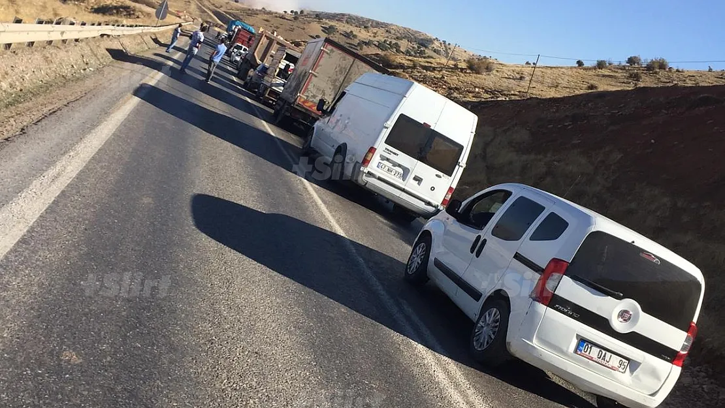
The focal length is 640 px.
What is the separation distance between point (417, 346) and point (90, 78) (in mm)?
13956

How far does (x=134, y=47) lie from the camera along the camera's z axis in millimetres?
29281

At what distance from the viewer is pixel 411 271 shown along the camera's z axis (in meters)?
8.45

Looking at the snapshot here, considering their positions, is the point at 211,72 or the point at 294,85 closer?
the point at 294,85

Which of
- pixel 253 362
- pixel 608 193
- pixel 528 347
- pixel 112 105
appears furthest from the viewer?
pixel 608 193

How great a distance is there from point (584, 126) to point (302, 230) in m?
21.4

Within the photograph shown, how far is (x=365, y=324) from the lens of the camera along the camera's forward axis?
6.20m

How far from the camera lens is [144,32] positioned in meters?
34.9

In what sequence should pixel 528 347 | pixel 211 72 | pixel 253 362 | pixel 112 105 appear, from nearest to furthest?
pixel 253 362 → pixel 528 347 → pixel 112 105 → pixel 211 72

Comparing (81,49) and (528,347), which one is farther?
(81,49)

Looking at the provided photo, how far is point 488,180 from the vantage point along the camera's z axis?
2134cm

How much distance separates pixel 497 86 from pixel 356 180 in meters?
40.5

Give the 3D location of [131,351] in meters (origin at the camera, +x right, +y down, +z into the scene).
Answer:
(-1.54, 0.98, 4.27)

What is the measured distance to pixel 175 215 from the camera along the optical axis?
756 cm

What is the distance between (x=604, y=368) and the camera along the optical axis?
5.65m

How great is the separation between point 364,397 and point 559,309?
6.74ft

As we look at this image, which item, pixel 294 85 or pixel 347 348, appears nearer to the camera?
pixel 347 348

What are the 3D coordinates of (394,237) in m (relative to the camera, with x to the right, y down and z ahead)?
(0.55, 0.59, 11.21)

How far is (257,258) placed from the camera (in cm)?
720

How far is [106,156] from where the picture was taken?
8867 mm

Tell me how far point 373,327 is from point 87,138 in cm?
585

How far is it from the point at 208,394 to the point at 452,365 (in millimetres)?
2641

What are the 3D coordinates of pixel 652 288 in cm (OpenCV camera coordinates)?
(258, 75, 572)
